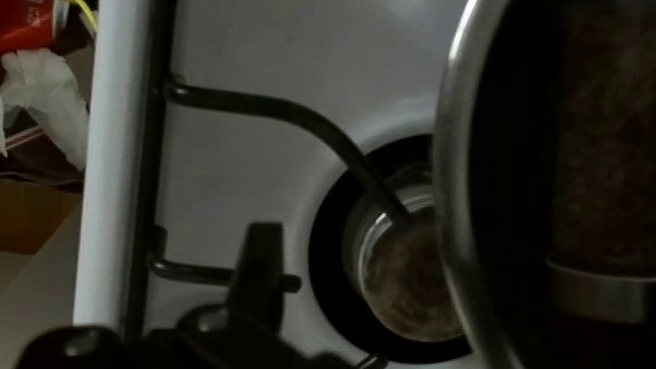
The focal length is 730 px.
closest to lens, the jar @ (620, 147) or pixel (238, 150) - the jar @ (620, 147)
camera depth of pixel (552, 187) - 226 mm
measured distance the jar @ (620, 147) to pixel (634, 222) - 22 mm
measured depth of pixel (469, 266) - 162 mm
nearer of pixel (327, 92) and pixel (634, 222) - pixel (634, 222)
pixel (554, 221) vs pixel (179, 288) closest - pixel (554, 221)
real distance pixel (554, 221) to pixel (469, 266) - 76 mm
